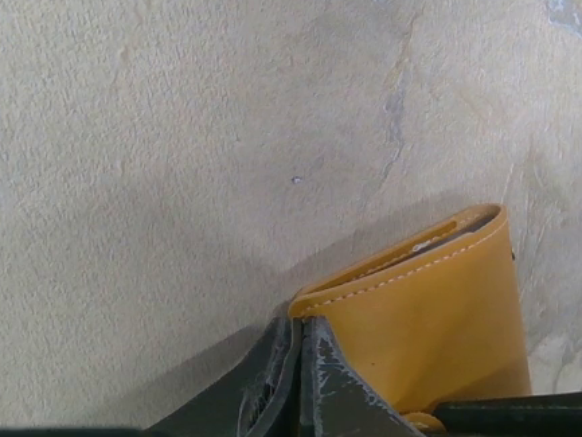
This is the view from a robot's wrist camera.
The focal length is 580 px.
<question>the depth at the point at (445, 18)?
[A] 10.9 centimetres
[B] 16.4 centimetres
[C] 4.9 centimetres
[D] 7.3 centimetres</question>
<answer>[B]</answer>
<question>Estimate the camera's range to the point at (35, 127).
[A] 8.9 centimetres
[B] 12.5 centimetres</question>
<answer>[B]</answer>
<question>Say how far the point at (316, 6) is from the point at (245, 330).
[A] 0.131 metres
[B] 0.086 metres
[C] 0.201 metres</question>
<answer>[B]</answer>
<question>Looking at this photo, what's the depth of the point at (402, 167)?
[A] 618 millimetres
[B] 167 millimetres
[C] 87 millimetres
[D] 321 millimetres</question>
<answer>[B]</answer>
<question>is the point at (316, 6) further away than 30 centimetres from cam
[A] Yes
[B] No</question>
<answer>[B]</answer>
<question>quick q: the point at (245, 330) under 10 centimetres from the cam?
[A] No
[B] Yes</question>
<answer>[A]</answer>
